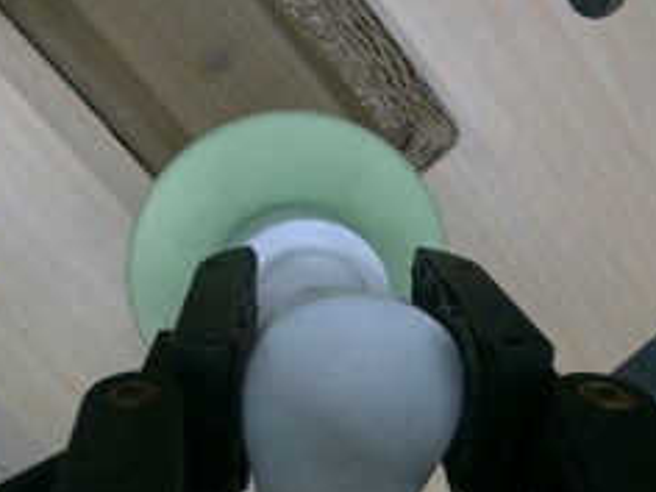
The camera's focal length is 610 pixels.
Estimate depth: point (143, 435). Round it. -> It's roughly 6 cm from the lens.
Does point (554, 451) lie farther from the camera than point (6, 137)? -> No
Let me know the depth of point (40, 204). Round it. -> 39 cm from the camera.
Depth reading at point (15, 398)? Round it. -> Close to 41 cm.
